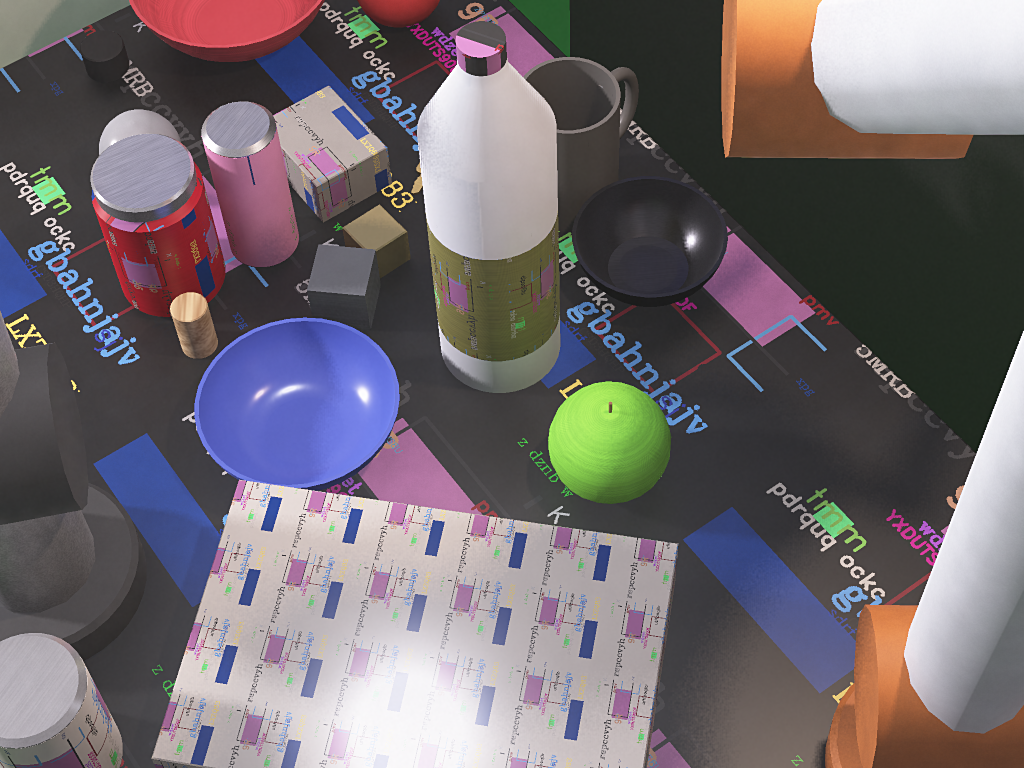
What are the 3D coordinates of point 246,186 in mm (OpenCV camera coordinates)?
(-190, -141, 1300)

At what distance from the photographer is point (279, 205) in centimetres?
133.4

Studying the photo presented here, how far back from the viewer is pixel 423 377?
4.335 feet

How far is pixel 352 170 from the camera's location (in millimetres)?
1383

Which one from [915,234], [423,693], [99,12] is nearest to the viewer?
[423,693]

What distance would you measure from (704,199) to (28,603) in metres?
0.563

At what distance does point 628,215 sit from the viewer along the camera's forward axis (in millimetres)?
1378

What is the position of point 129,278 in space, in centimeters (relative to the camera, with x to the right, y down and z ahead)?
(-27.9, -7.7, 132.4)

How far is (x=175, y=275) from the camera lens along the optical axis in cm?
131.5

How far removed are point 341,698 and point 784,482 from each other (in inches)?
13.77

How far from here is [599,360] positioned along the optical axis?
1.325 metres

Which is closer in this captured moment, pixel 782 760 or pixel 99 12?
pixel 782 760

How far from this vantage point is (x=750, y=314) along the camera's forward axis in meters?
1.344

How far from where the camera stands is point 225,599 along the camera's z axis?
1.161 meters

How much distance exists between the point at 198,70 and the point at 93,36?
0.089m

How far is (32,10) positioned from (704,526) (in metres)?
0.837

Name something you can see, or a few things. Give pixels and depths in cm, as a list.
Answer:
- jar (157,222): 127.0 cm
- bowl (297,404): 130.7 cm

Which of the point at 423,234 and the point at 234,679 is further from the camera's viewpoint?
the point at 423,234
